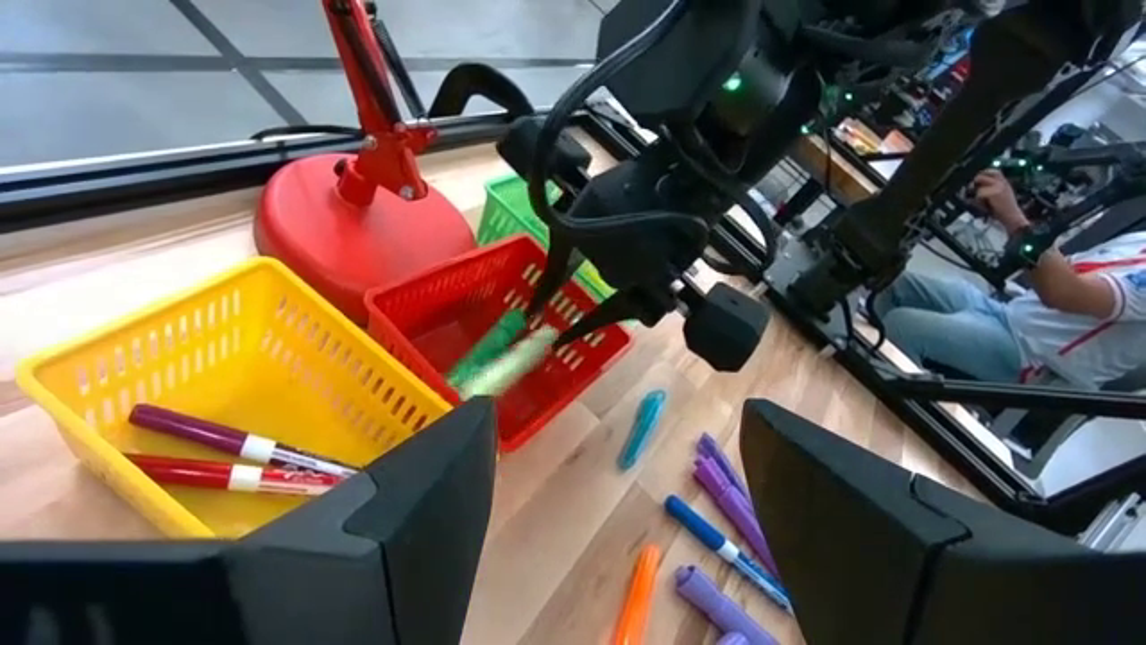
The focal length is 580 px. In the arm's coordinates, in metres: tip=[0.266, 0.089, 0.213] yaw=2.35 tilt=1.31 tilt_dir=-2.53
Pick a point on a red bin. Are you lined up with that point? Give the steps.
Red bin: pixel (484, 337)
Going straight down, the gripper lands: below the image
Offset right in the image ≈ 0.023 m
Offset up in the image ≈ 0.229 m
Image right, in the arm's axes = (cos(yaw), sin(yaw)) = (cos(2.35), sin(2.35)) = (-0.703, 0.711)
Image up, in the arm's axes = (-sin(yaw), cos(yaw)) = (-0.711, -0.703)
Move = offset right × image right + offset up × image up = 0.023 × (-0.703, 0.711) + 0.229 × (-0.711, -0.703) = (-0.179, -0.145) m
Goal = tip + move = (0.266, 0.089) + (-0.179, -0.145) = (0.087, -0.056) m
Length of the move = √((-0.179)² + (-0.145)²) = 0.230 m
Lined up (within 0.02 m)? 0.230 ≥ 0.02, so no
